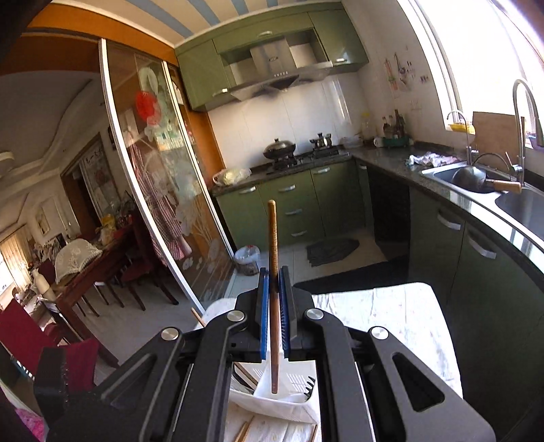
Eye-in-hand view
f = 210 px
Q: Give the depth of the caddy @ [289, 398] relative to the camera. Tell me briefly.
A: The caddy @ [289, 398] is at a depth of 15 centimeters.
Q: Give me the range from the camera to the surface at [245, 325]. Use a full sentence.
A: From where the picture was taken, the surface at [245, 325] is about 8 centimeters away.
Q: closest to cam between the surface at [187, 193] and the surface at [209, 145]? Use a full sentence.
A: Comparing the surface at [187, 193] and the surface at [209, 145], the smaller distance from the camera belongs to the surface at [187, 193].
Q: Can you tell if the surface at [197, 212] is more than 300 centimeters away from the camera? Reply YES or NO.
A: NO.
